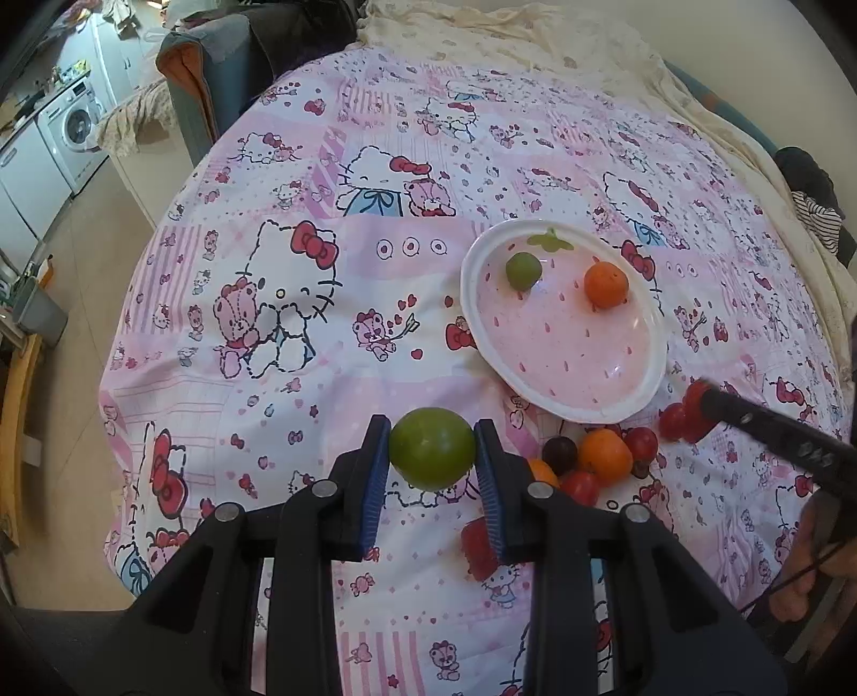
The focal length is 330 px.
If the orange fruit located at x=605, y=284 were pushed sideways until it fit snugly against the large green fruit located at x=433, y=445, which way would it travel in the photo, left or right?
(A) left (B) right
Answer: (A)
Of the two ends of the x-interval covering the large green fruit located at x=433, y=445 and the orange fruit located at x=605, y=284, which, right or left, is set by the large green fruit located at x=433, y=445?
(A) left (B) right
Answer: (A)
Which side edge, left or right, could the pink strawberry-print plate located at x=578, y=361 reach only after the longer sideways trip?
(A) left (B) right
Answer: (A)
